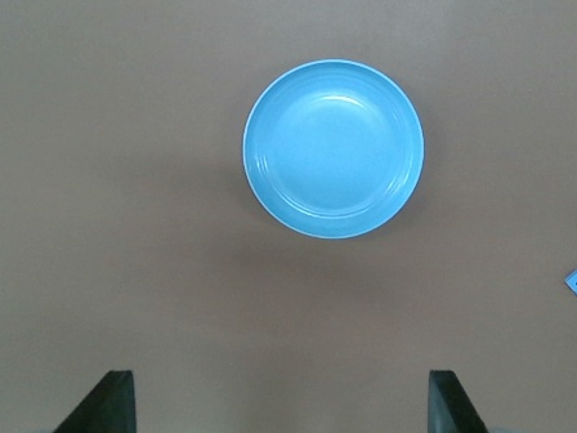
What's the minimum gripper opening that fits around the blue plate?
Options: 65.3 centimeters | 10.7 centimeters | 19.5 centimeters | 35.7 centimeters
19.5 centimeters
